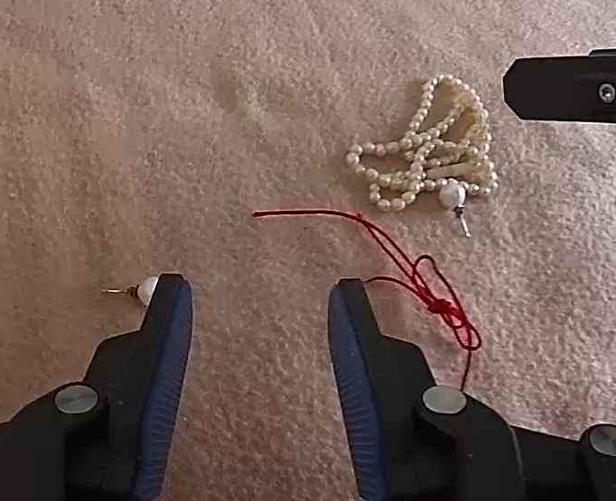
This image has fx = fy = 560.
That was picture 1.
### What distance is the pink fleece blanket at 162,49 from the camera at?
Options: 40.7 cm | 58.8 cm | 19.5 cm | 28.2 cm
19.5 cm

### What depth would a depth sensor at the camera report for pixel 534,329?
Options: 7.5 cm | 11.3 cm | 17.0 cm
17.0 cm

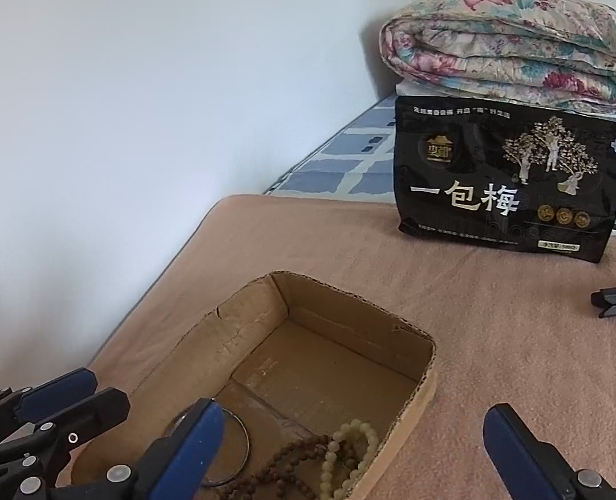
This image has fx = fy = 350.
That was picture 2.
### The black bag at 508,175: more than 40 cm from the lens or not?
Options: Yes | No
No

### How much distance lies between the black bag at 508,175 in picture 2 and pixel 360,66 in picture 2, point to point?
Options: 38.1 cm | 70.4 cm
70.4 cm

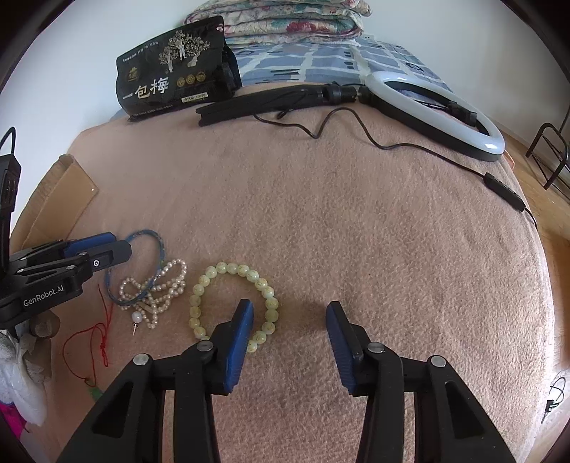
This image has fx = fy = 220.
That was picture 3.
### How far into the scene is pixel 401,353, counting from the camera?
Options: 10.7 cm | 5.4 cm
10.7 cm

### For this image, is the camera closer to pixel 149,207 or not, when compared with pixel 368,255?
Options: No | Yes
No

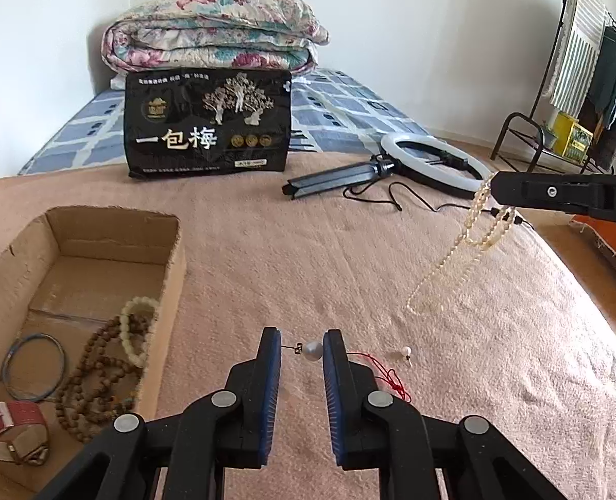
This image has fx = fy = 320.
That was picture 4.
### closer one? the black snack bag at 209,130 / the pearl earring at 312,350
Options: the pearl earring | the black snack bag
the pearl earring

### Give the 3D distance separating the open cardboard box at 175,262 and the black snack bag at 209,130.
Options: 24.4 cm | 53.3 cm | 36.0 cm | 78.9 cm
24.4 cm

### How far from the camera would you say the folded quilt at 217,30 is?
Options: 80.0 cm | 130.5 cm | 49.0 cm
80.0 cm

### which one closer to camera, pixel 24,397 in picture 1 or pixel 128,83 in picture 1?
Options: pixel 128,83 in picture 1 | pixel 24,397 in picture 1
pixel 24,397 in picture 1

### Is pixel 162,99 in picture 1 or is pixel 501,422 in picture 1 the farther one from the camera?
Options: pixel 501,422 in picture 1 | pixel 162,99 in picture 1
pixel 162,99 in picture 1

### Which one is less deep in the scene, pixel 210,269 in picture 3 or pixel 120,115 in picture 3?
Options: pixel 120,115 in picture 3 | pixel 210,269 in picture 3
pixel 210,269 in picture 3

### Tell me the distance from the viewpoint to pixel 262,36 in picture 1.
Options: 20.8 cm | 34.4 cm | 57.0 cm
20.8 cm

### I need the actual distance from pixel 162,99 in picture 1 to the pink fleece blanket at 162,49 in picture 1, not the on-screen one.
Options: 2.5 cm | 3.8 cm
2.5 cm

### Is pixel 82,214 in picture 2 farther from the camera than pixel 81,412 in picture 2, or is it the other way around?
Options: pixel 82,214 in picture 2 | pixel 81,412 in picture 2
pixel 82,214 in picture 2

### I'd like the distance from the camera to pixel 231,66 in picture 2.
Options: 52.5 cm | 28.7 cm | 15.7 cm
52.5 cm

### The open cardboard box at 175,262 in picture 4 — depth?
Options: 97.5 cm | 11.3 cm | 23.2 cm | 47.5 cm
23.2 cm

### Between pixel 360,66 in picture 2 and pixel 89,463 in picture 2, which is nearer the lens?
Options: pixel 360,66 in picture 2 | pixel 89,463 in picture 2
pixel 89,463 in picture 2

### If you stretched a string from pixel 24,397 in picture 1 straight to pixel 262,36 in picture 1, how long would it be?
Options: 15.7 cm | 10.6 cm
15.7 cm

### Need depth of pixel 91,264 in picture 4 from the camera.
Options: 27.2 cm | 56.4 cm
27.2 cm

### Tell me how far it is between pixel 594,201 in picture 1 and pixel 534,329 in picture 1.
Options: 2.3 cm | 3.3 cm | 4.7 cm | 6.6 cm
6.6 cm

